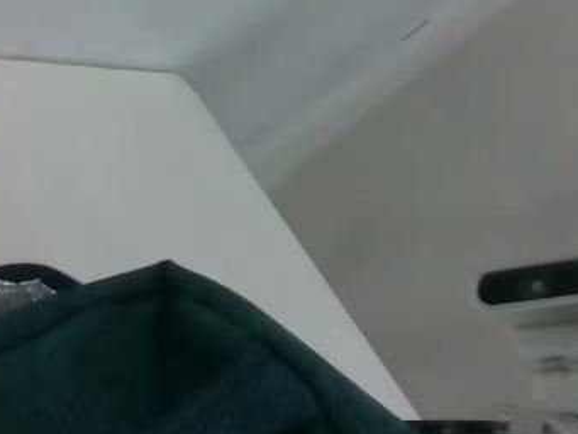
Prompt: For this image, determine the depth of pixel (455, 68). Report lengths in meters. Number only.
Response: 1.46

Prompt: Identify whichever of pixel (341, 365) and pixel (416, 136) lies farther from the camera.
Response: pixel (416, 136)

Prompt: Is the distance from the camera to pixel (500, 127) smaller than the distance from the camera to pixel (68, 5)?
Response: No

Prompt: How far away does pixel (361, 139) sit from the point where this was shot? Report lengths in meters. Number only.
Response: 1.50

